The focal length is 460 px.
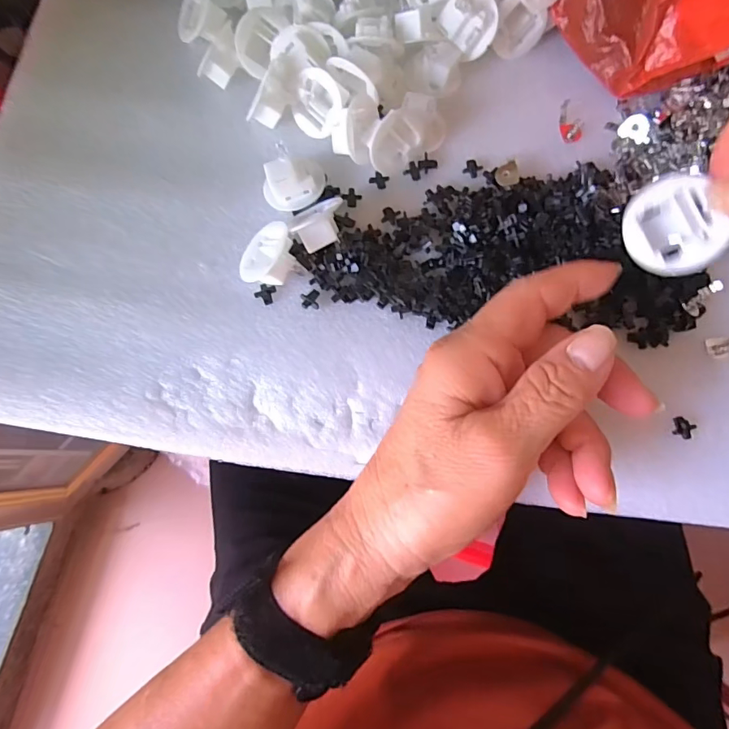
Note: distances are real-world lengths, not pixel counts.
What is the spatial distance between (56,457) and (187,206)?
61.9 cm

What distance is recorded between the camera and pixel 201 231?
0.792 feet

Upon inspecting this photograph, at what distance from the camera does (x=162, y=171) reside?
250mm

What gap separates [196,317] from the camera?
0.236 meters

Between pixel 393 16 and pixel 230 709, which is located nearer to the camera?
pixel 230 709

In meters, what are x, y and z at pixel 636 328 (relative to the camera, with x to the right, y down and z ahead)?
(0.136, -0.018, 0.229)

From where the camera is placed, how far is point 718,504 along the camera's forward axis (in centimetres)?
21.5

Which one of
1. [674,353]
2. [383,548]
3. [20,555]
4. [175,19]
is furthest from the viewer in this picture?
[20,555]

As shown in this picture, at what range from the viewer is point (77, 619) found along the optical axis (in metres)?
1.015

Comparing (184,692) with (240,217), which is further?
(240,217)

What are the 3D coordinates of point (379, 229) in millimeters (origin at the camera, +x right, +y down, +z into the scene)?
(8, -71, 239)

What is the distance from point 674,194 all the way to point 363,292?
13.3 cm

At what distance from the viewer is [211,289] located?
23.7 centimetres

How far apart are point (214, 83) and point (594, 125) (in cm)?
21.4

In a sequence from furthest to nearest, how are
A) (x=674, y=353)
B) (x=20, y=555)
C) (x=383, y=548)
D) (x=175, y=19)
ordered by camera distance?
(x=20, y=555)
(x=175, y=19)
(x=674, y=353)
(x=383, y=548)

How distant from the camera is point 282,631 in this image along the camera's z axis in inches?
6.85

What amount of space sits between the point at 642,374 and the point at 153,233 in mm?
260

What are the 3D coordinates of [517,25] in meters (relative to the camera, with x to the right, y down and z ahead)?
(0.086, -0.191, 0.251)

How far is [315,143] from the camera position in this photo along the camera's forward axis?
0.814ft

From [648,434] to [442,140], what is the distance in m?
0.185

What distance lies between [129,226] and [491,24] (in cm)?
22.0

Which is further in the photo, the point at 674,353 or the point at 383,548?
the point at 674,353

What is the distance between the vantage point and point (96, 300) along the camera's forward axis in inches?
9.32
